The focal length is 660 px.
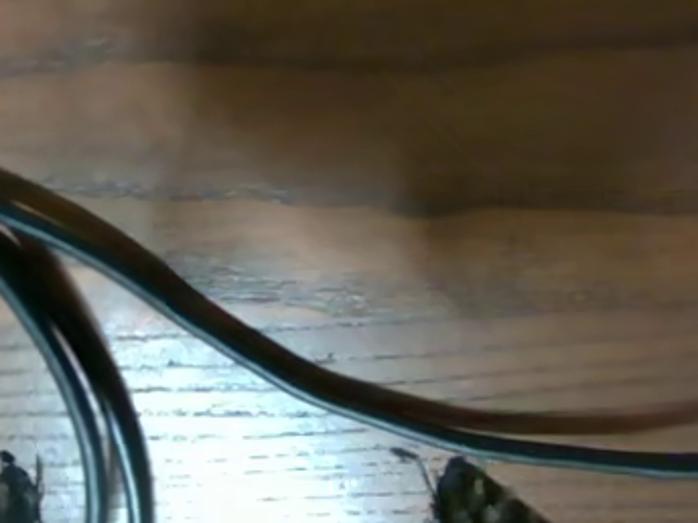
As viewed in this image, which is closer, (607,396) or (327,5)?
(327,5)

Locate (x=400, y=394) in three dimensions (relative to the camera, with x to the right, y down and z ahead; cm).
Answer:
(1.0, 2.8, 13.9)

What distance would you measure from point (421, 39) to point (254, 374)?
7.1 centimetres

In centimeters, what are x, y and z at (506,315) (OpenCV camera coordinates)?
(3.0, 1.1, 13.7)

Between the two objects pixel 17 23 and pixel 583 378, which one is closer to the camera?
pixel 17 23

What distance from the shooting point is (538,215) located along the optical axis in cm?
13.2

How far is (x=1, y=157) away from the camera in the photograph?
0.119 m

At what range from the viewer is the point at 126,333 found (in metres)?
0.130

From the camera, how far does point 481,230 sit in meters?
0.132

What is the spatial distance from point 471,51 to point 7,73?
8.5cm

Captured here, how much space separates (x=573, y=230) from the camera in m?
0.133

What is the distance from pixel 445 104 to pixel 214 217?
0.047 meters

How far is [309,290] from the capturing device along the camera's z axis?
0.132 metres

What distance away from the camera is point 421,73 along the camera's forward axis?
0.123 m

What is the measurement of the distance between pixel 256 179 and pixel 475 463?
0.076 metres

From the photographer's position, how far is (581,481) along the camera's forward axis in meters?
0.148

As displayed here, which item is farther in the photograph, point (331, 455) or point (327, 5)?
point (331, 455)

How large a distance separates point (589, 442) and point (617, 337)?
0.024 meters

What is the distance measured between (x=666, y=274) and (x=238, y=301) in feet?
0.268

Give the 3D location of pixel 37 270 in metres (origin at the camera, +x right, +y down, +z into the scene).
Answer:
(-0.063, 0.002, 0.125)

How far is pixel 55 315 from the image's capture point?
0.128 meters
